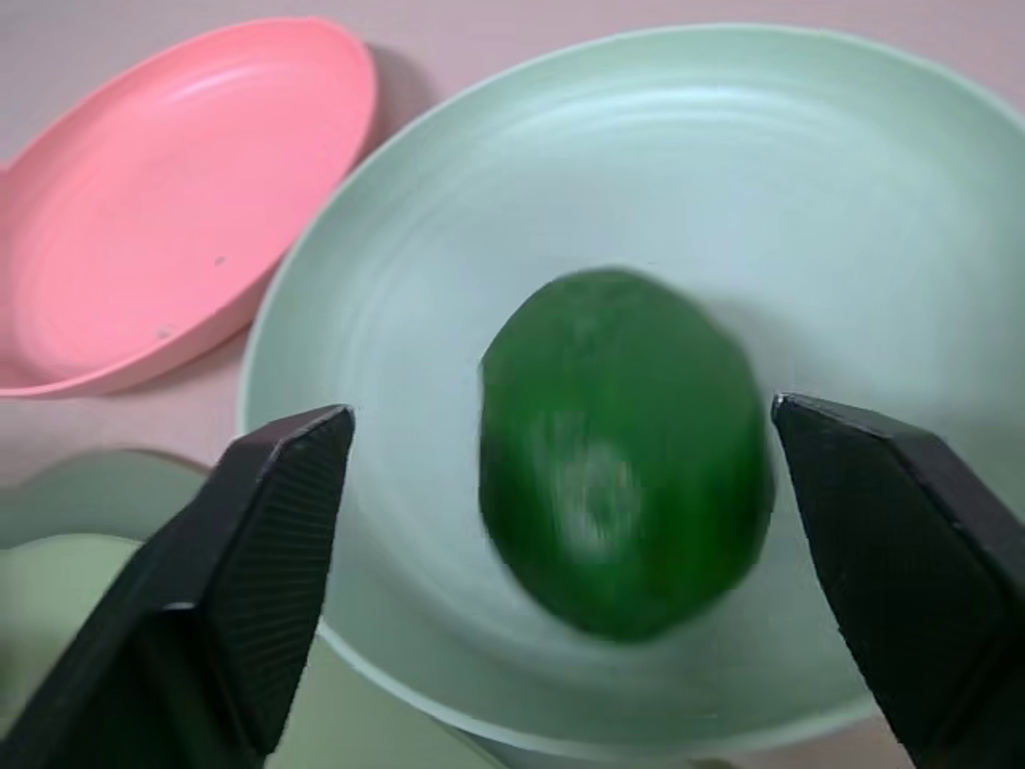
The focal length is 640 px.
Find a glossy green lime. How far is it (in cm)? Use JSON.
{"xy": [625, 449], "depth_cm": 9.7}
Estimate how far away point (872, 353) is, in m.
0.140
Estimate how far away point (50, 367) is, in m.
0.227
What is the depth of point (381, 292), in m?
0.191
